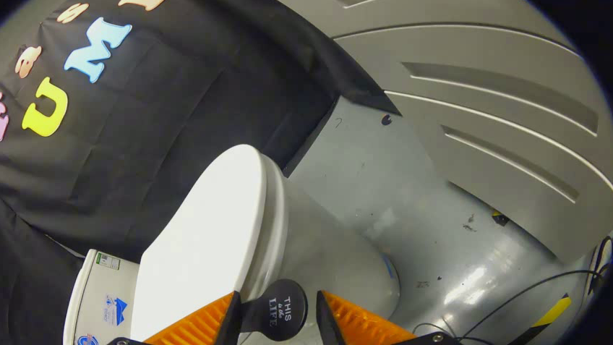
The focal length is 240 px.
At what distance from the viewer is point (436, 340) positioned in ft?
0.20

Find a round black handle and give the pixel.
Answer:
(285, 315)

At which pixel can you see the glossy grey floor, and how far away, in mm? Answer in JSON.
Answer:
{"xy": [434, 254], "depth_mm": 454}

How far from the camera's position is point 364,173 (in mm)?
740

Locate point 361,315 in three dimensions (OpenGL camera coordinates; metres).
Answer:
(0.032, -0.085, -0.102)

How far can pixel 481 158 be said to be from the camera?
0.25 m

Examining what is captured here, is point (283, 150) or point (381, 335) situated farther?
point (283, 150)

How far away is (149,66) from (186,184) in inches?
26.89

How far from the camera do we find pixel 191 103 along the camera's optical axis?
3.018 feet

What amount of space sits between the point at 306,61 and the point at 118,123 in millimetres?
941

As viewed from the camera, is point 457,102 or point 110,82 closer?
point 457,102

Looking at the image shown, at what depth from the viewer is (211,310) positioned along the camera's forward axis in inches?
4.11

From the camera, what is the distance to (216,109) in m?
0.96

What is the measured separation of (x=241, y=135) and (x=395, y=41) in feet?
3.09

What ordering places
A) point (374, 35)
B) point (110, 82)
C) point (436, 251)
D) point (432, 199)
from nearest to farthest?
1. point (374, 35)
2. point (436, 251)
3. point (432, 199)
4. point (110, 82)

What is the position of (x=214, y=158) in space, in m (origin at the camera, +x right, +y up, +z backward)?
(-0.413, 0.082, -1.015)

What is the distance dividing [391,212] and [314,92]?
790 millimetres

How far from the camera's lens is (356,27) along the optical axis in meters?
0.18

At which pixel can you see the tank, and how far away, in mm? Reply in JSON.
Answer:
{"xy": [98, 304], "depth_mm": 253}

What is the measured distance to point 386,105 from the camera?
31.30 inches

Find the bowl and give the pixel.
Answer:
[332, 254]
